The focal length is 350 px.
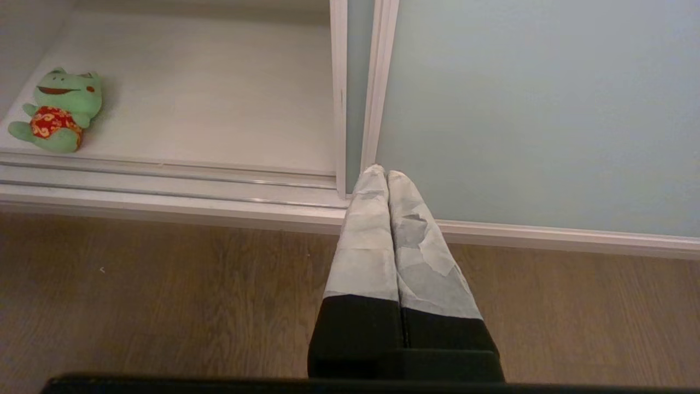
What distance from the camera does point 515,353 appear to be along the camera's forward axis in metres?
0.70

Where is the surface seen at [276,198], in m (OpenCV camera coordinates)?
(-0.154, -0.003, 0.726)

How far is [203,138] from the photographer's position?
29.83 inches

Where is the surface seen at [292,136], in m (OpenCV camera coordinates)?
(-0.128, -0.140, 0.771)

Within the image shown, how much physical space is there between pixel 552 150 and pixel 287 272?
528 mm

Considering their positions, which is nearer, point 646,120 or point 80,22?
point 646,120

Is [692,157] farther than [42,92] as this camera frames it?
No

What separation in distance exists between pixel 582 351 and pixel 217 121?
0.92 metres

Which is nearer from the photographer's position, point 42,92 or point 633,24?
point 633,24

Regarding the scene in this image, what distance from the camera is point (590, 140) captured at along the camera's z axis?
0.46 meters

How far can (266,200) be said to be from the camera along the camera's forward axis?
723mm

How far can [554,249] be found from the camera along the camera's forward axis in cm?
81.0

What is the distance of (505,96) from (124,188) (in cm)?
72.4

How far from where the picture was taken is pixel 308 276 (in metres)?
0.73

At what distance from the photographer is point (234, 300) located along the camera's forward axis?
27.46 inches

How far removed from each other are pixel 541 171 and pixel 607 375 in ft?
1.57

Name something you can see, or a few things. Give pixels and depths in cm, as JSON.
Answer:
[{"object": "pale grey-green sliding door", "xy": [547, 109], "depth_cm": 40.9}, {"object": "green frog", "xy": [57, 112], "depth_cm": 68.6}]

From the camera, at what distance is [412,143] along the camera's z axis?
1.578 ft
